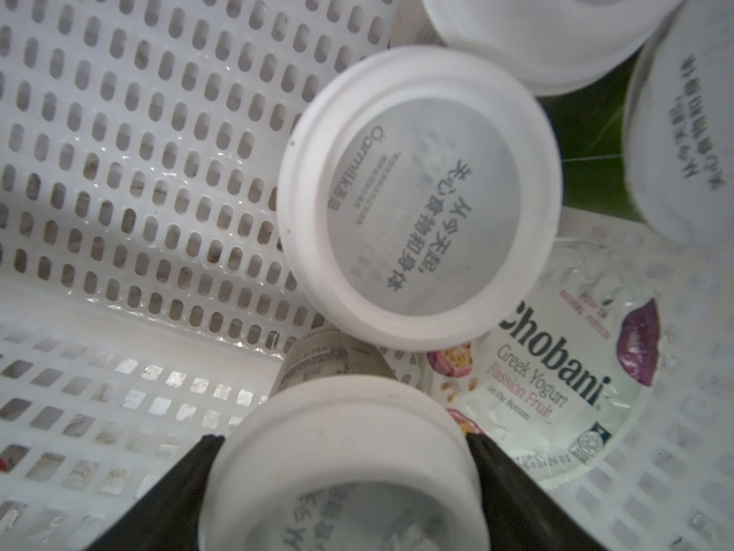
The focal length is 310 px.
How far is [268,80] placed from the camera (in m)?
0.131

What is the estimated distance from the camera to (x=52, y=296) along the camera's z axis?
0.131m

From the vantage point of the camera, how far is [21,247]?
0.126m

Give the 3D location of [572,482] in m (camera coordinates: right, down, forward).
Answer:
(0.090, 0.085, 0.143)

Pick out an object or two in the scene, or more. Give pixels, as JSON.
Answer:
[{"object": "cup", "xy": [343, 478]}]

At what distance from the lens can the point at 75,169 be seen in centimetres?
12.4

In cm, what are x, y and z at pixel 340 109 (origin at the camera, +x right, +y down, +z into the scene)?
(-0.6, -3.4, 6.8)

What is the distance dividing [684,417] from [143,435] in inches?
7.79

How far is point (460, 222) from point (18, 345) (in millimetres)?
172

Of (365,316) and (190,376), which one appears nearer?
(365,316)

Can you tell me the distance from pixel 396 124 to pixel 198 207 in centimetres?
10.6

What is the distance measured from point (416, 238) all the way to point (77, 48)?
15.3cm

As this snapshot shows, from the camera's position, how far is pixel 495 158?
0.076 meters

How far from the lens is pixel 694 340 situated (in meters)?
0.123

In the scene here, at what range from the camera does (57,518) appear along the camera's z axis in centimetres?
8.1

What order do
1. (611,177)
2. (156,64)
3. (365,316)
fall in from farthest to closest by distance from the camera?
(156,64), (611,177), (365,316)

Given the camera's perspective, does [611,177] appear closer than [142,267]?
Yes

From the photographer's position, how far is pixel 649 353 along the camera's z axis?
12.2 centimetres
